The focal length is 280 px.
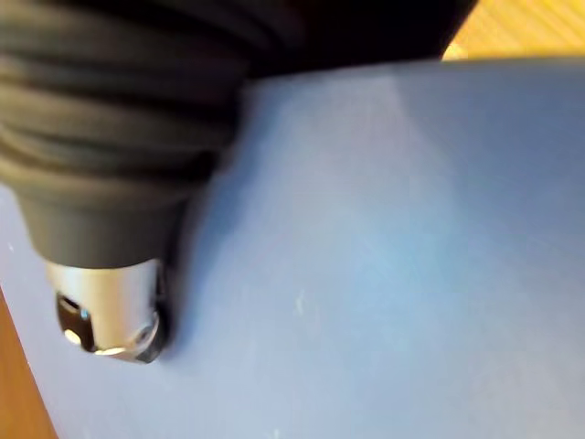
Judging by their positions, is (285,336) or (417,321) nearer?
(417,321)

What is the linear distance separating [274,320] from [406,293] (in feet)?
0.21

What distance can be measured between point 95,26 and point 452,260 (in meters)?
0.14

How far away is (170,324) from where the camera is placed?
0.20 meters

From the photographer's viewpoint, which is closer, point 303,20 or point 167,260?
point 303,20

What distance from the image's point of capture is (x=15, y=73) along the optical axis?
0.10 meters

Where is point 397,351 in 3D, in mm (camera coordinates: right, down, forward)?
(39, 42, 96)

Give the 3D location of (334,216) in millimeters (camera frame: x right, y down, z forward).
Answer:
(17, -5, 98)

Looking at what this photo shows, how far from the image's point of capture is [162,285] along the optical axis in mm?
140

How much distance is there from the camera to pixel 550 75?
0.308 ft

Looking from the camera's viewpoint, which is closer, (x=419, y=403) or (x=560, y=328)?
(x=560, y=328)

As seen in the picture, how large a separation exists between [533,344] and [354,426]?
11.9 centimetres

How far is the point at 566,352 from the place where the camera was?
7.3 cm

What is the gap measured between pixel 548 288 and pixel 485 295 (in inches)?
1.48

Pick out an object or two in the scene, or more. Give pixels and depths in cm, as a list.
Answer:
- folder (385, 256): 9.0 cm

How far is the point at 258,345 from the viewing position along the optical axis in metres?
0.13

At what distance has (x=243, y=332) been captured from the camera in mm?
123

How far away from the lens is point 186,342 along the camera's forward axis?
0.646 ft
